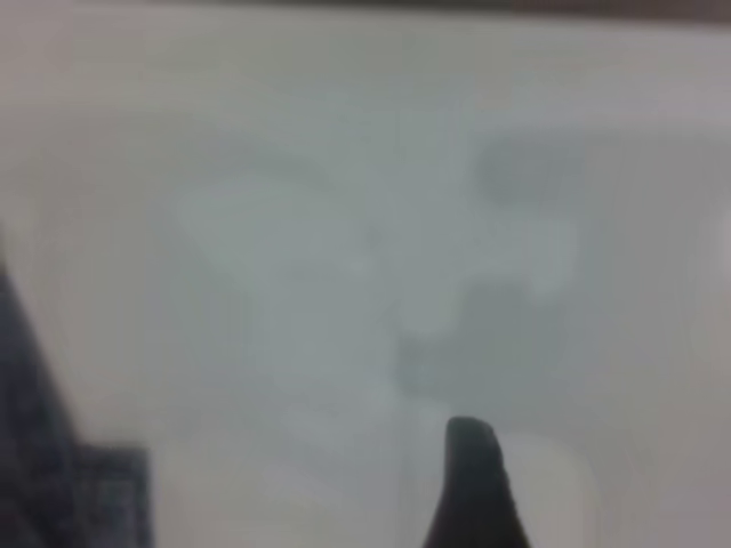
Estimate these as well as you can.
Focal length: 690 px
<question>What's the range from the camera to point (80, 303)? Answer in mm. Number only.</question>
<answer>288</answer>
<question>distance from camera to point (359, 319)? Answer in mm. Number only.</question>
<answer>284</answer>
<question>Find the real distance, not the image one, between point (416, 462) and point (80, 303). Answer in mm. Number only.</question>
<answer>153</answer>
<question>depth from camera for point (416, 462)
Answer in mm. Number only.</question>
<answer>286</answer>
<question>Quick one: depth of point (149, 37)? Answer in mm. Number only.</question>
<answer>287</answer>
